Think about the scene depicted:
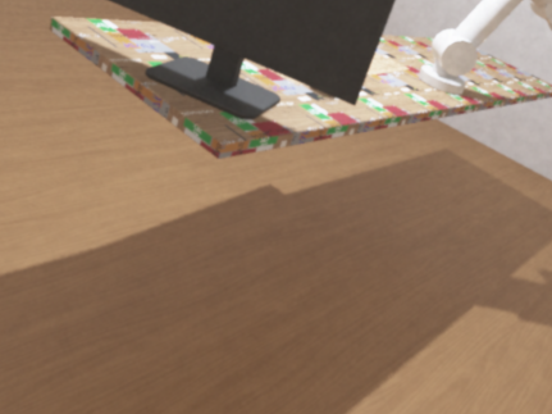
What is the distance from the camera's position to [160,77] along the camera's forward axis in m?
1.048

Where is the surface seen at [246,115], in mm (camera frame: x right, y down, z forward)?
(-50, -159, 1019)

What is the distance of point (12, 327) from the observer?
4.845 feet

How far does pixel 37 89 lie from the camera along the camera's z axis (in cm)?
254.1

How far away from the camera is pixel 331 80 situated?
101.6 cm

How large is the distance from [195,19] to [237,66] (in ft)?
0.366

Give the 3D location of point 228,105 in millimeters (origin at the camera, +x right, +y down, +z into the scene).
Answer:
(-82, -178, 1030)

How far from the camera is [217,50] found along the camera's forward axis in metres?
1.083

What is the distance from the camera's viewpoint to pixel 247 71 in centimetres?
125.2

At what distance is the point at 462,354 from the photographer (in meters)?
1.847

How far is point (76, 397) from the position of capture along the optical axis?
1.365 meters

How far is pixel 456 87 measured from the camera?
63.34 inches

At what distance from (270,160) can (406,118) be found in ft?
4.285

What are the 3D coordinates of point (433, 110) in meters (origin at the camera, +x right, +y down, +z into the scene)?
(0.396, -0.241, 1.431)
